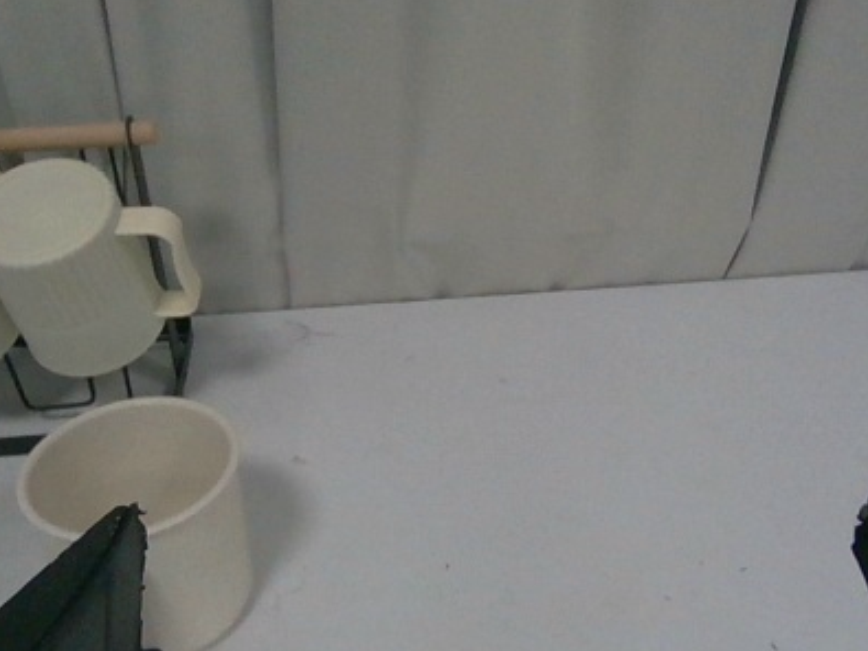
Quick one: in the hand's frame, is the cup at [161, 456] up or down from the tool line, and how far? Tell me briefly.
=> It's 7.8 inches down.
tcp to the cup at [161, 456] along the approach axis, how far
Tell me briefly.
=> I'd say 9.9 inches.
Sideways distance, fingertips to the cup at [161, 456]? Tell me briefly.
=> Roughly 4.7 inches left.
